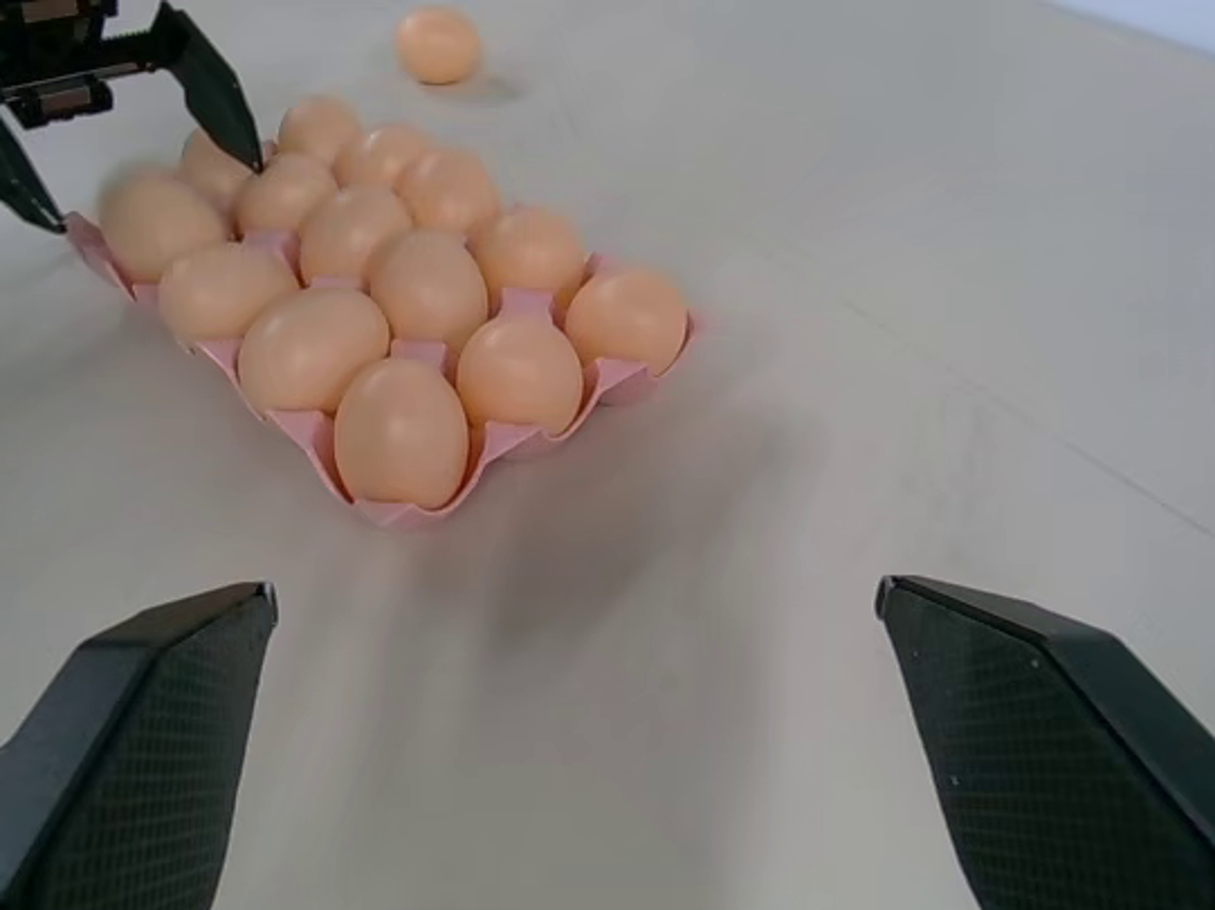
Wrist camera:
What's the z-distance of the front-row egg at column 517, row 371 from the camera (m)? 0.269 metres
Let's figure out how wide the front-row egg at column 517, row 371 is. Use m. 0.038 metres
